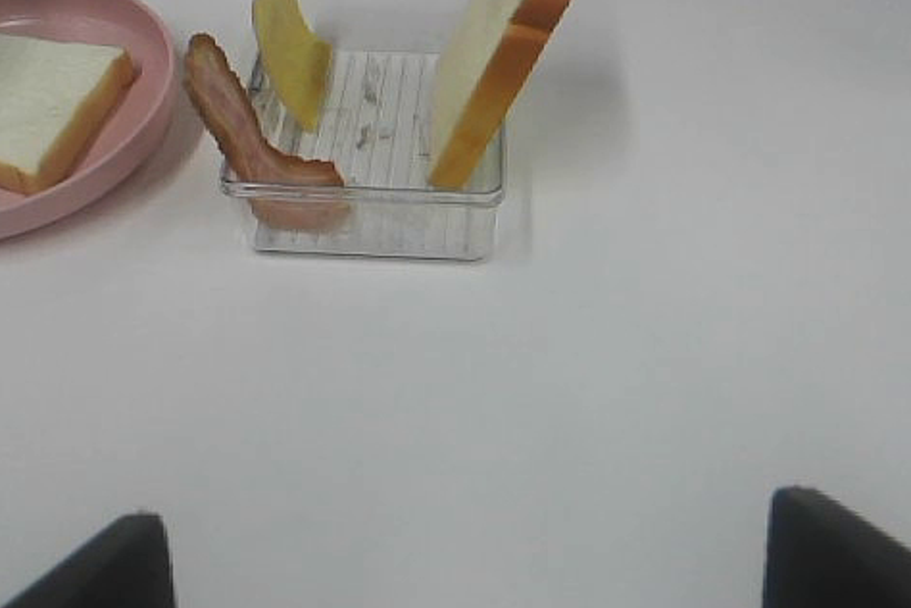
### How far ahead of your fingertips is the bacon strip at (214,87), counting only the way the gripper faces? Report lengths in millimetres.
346 millimetres

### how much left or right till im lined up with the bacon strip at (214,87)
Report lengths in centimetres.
10.2 centimetres to the left

